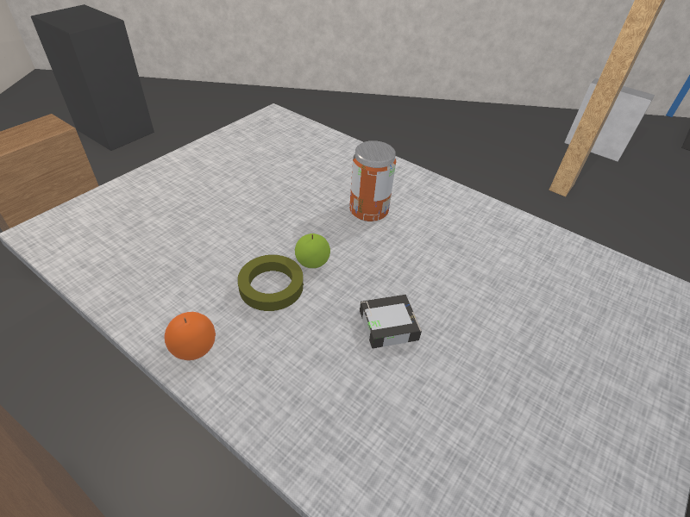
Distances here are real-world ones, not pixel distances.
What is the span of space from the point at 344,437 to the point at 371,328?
17.2cm

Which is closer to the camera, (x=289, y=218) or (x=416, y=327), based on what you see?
(x=416, y=327)

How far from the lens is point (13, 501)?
0.376 m

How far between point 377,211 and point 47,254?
24.93 inches

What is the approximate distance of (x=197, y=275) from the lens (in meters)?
0.816

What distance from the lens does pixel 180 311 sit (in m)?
0.756

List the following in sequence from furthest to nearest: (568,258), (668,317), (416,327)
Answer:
(568,258) → (668,317) → (416,327)

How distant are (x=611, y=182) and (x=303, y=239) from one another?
2372 mm

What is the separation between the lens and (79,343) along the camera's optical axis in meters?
1.610

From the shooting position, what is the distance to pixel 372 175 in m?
0.861

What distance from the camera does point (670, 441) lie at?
636 millimetres

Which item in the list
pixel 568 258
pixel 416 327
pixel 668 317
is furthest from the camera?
pixel 568 258

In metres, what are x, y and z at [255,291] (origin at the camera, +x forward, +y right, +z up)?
(0.764, -0.152, -0.057)

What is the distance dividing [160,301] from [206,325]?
0.151m

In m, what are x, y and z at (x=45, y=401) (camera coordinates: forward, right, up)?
(1.448, -0.968, -0.464)

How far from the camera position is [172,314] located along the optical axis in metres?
0.751

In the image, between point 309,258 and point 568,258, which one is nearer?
point 309,258

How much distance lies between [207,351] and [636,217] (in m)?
2.389

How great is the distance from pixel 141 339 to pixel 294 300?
0.251m

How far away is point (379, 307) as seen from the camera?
29.47 inches

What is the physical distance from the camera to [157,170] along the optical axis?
1044 mm

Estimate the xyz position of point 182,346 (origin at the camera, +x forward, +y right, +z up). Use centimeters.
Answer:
(64.7, -23.5, -12.8)
